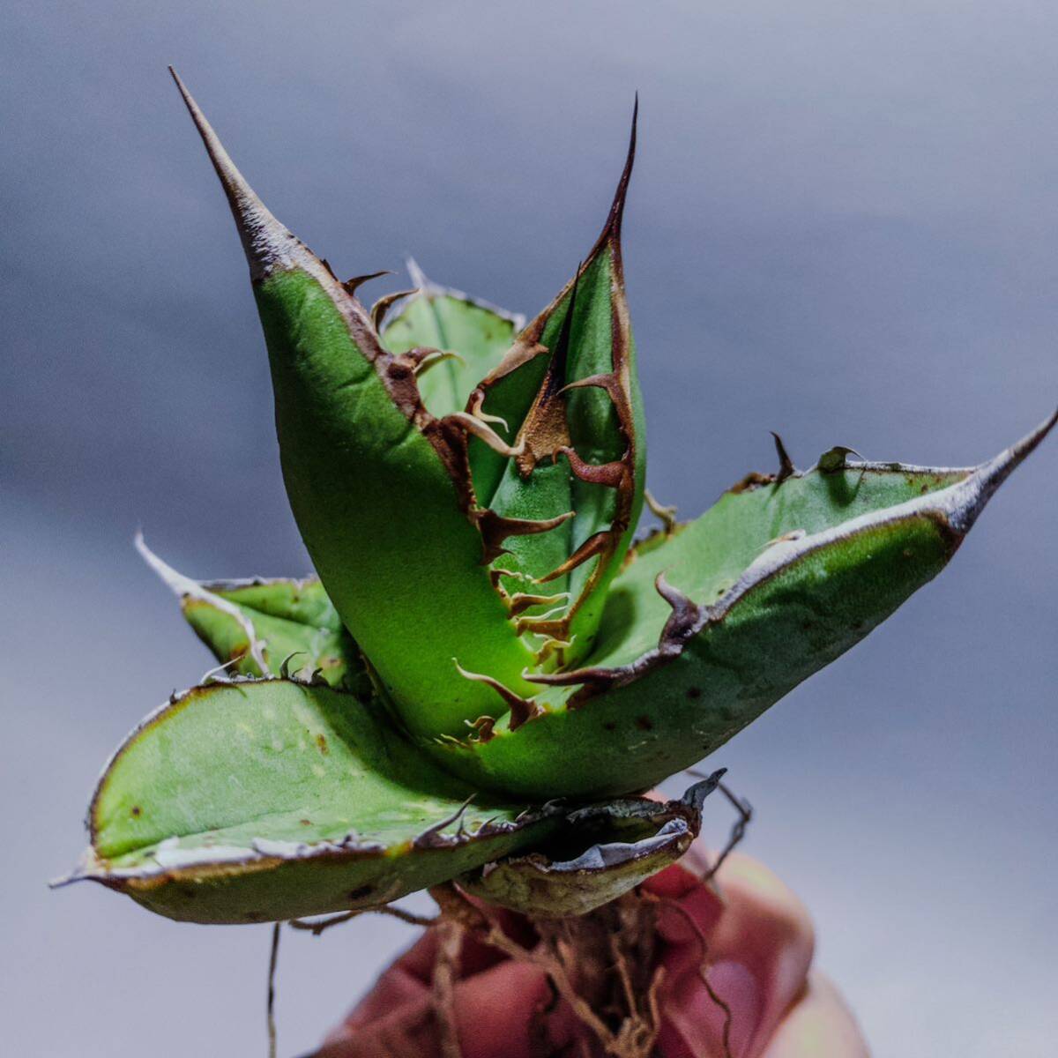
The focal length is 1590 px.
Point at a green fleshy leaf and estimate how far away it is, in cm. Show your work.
Position in the image: (374, 482)
Edge pixels: (178, 80), (474, 715)
Size in pixels = sqrt((474 - 178)^2 + (715 - 80)^2) = 701 px
Actual size: about 8.4 cm
Distance from the camera = focal length * actual size / size in pixels = 1590 * 8.4 / 701 = 19.1 cm
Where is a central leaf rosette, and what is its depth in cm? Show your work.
Position in the image: (488, 607)
Edge pixels: (89, 822), (1052, 422)
Size in pixels = sqrt((1052 - 89)^2 + (822 - 422)^2) = 1043 px
Actual size: about 12.7 cm
Distance from the camera = focal length * actual size / size in pixels = 1590 * 12.7 / 1043 = 19.4 cm
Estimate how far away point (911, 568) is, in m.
0.175
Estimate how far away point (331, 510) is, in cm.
19.3
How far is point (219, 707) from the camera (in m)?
0.194
